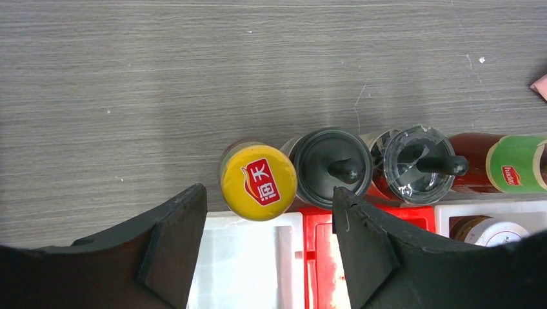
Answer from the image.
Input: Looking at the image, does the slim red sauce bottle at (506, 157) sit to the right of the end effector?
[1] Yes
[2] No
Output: [1] Yes
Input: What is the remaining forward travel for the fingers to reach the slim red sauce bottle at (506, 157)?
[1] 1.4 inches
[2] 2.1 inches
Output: [1] 1.4 inches
